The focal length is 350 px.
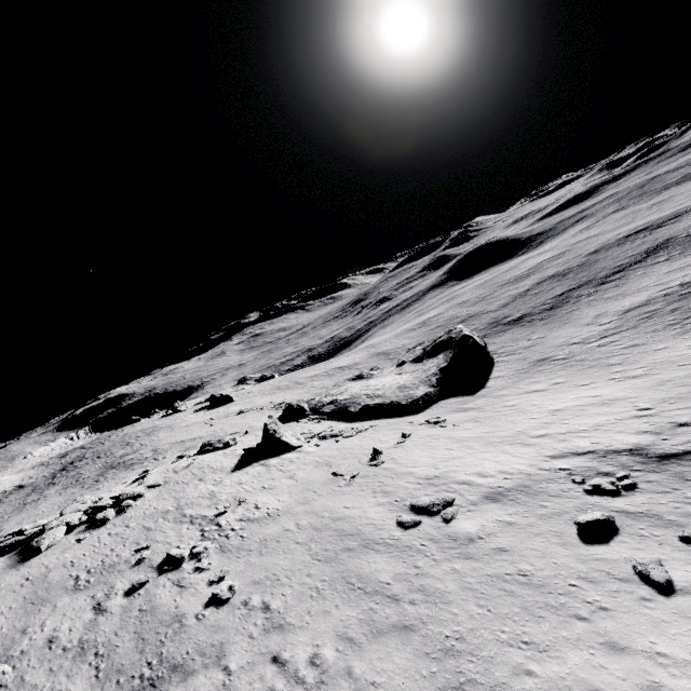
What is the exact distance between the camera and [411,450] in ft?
76.7

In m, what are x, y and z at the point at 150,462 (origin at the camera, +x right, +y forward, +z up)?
(-21.19, 37.56, -12.74)

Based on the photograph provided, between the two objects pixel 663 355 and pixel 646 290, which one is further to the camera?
pixel 646 290

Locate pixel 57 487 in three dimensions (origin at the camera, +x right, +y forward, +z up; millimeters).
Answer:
(-38361, 46062, -18929)

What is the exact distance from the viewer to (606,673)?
26.1ft

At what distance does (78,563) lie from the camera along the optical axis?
54.7 ft

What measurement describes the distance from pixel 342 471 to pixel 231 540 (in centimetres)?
743

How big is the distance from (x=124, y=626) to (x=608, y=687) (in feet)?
49.9

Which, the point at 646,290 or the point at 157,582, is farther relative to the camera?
the point at 646,290

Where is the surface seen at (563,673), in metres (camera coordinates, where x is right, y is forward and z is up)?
(5.15, 8.17, -7.75)

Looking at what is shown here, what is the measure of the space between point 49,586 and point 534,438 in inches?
1010

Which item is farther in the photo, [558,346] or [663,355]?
[558,346]

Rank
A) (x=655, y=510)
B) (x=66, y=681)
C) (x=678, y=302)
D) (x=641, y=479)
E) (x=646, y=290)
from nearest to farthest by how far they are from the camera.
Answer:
1. (x=66, y=681)
2. (x=655, y=510)
3. (x=641, y=479)
4. (x=678, y=302)
5. (x=646, y=290)

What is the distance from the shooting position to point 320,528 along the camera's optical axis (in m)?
16.3

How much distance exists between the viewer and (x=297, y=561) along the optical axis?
14.2 meters

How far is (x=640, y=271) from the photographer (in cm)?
4934

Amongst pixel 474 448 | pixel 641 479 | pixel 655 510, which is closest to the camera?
pixel 655 510

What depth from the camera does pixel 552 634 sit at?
9117 millimetres

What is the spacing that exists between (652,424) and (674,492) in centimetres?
617

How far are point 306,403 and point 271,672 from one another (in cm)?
3480

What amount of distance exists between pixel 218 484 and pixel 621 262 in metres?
67.4

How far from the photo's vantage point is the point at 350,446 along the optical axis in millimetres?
26844

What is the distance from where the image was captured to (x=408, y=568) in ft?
41.3
